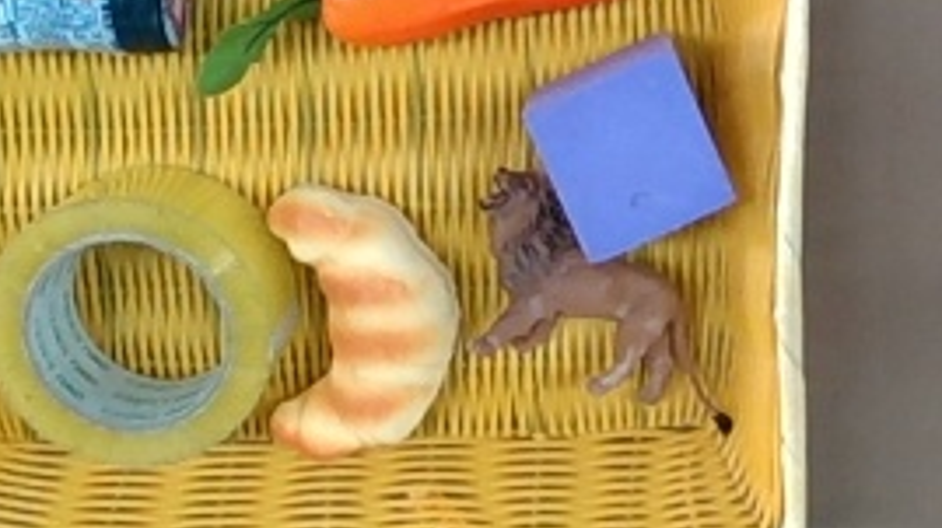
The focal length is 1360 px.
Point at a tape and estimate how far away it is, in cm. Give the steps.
Location: (120, 414)
Endpoints: (69, 445), (203, 176)
Size in the image = √((203 - 69)² + (445 - 176)²) = 301 px
Physical size ≈ 11.8 cm
Depth = focal length · physical size / size in the image = 1360 · 11.8 / 301 = 53.3 cm
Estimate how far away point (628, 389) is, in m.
0.565
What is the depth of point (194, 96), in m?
0.551
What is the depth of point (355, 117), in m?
0.551
